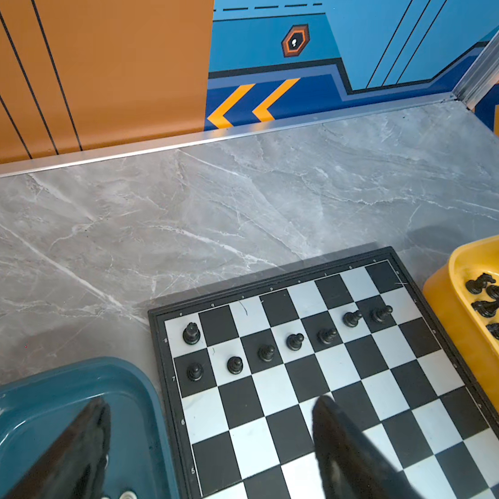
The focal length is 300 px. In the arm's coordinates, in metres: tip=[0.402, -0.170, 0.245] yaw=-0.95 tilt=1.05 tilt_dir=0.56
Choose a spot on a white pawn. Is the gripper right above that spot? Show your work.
White pawn: at (128, 495)
Going straight down, the gripper lands at: (185, 441)
Offset right in the image ≈ -0.046 m
Offset up in the image ≈ -0.036 m
Image right, in the arm's axes = (cos(yaw), sin(yaw)) = (cos(-0.95), sin(-0.95)) = (0.582, -0.813)
Image up, in the arm's axes = (-sin(yaw), cos(yaw)) = (0.813, 0.582)
Move = offset right * image right + offset up * image up = -0.046 * (0.582, -0.813) + (-0.036) * (0.813, 0.582) = (-0.056, 0.016) m
New position = tip + move = (0.402, -0.170) + (-0.056, 0.016) = (0.346, -0.154) m
Distance to move = sqrt((-0.056)^2 + 0.016^2) = 0.058 m
Lined up (within 0.02 m)? 0.058 >= 0.02, so no
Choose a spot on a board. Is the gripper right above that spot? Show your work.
Board: at (392, 371)
Going straight down, the gripper lands at: (185, 441)
Offset right in the image ≈ 0.212 m
Offset up in the image ≈ 0.056 m
Image right, in the arm's axes = (cos(yaw), sin(yaw)) = (cos(-0.95), sin(-0.95)) = (0.582, -0.813)
Image up, in the arm's axes = (-sin(yaw), cos(yaw)) = (0.813, 0.582)
Move = offset right * image right + offset up * image up = 0.212 * (0.582, -0.813) + 0.056 * (0.813, 0.582) = (0.169, -0.140) m
New position = tip + move = (0.402, -0.170) + (0.169, -0.140) = (0.571, -0.310) m
Distance to move = sqrt(0.169^2 + (-0.140)^2) = 0.219 m
Lined up (within 0.02 m)? 0.219 >= 0.02, so no
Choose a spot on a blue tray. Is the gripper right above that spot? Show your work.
Blue tray: at (4, 429)
Going straight down, the gripper lands at: (185, 441)
Offset right in the image ≈ -0.159 m
Offset up in the image ≈ 0.010 m
Image right, in the arm's axes = (cos(yaw), sin(yaw)) = (cos(-0.95), sin(-0.95)) = (0.582, -0.813)
Image up, in the arm's axes = (-sin(yaw), cos(yaw)) = (0.813, 0.582)
Move = offset right * image right + offset up * image up = -0.159 * (0.582, -0.813) + 0.010 * (0.813, 0.582) = (-0.084, 0.135) m
New position = tip + move = (0.402, -0.170) + (-0.084, 0.135) = (0.318, -0.035) m
Distance to move = sqrt((-0.084)^2 + 0.135^2) = 0.159 m
Lined up (within 0.02 m)? 0.159 >= 0.02, so no
